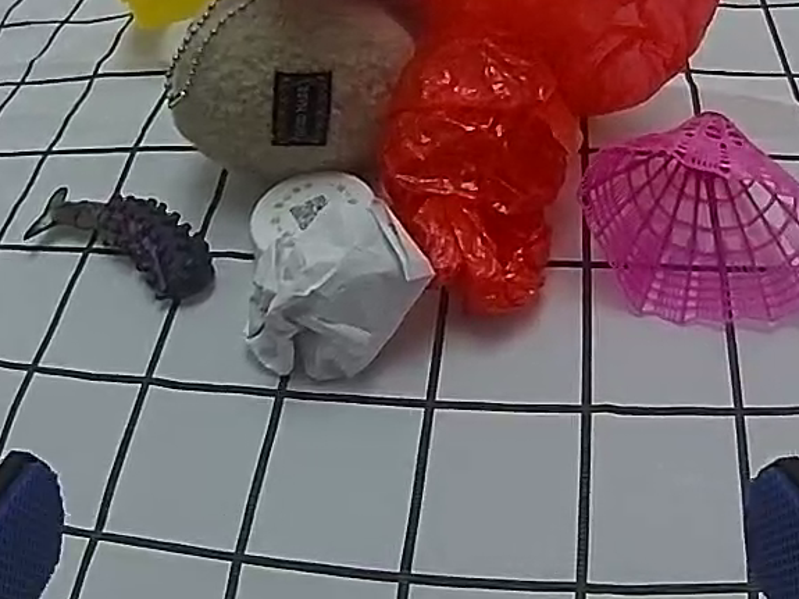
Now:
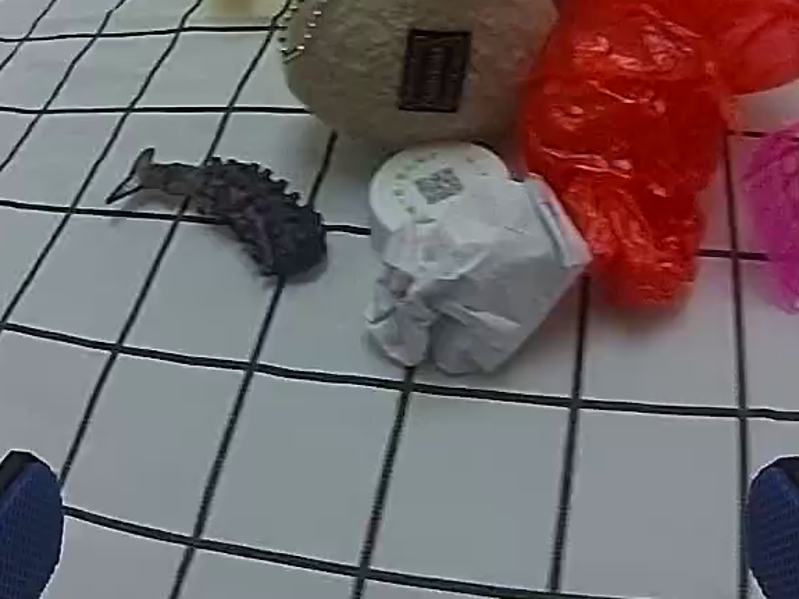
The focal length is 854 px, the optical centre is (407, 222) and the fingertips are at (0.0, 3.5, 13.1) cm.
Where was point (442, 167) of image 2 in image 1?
[316, 195]
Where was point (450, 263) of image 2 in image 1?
[303, 281]
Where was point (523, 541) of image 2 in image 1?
[379, 527]
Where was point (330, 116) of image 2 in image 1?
[215, 153]
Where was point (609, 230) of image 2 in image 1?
[452, 246]
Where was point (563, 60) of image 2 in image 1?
[414, 93]
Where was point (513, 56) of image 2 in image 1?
[373, 91]
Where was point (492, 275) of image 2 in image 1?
[341, 290]
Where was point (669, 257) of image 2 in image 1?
[513, 269]
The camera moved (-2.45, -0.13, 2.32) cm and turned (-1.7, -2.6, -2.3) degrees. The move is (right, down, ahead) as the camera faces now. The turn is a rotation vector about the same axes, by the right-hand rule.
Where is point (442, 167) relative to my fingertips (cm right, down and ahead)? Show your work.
Match in image 1: (316, 195)
Lens distortion: small
Without the rotation = (316, 195) rotated by (1.7, 2.6, 2.3) degrees = (357, 167)
Shift in x = 357 - 442 = -85 px
Pixels from centre = 357 - 407 = -50 px
Depth = (focal length × move right - pixels from centre × move ahead) / shift = (854 × (-2.45) - (-50) × 2.32) / (-85) = (-2092.3 - (-116)) / (-85) = -1976.3 / (-85) = 23.3 cm
Right of the camera = (x - centre x) × depth / focal length = (442 - 407) × 23.3 / 854 = 1.0 cm
Down from the camera = (y - centre y) × depth / focal length = (167 - 222) × 23.3 / 854 = -1.5 cm
Offset = (right, down, depth) - fingertips = (1.0, -1.5, 23.3) - (0.0, 3.5, 13.1) = (1.0, -5.0, 10.2) cm
Would closing now pinch that exact spot? no
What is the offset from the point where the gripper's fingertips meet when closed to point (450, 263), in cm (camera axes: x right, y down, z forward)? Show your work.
Match in image 1: (303, 281)
Lens distortion: small
Without the rotation = (303, 281) rotated by (1.7, 2.6, 2.3) degrees = (341, 252)
Shift in x = 341 - 450 = -109 px
Pixels from centre = 341 - 407 = -66 px
Depth = (focal length × move right - pixels from centre × move ahead) / shift = (854 × (-2.45) - (-66) × 2.32) / (-109) = (-2092.3 - (-153.12)) / (-109) = -1939.18 / (-109) = 17.8 cm
Right of the camera = (x - centre x) × depth / focal length = (450 - 407) × 17.8 / 854 = 0.9 cm
Down from the camera = (y - centre y) × depth / focal length = (263 - 222) × 17.8 / 854 = 0.9 cm
Offset = (right, down, depth) - fingertips = (0.9, 0.9, 17.8) - (0.0, 3.5, 13.1) = (0.9, -2.6, 4.7) cm
Would closing now pinch that exact spot? no
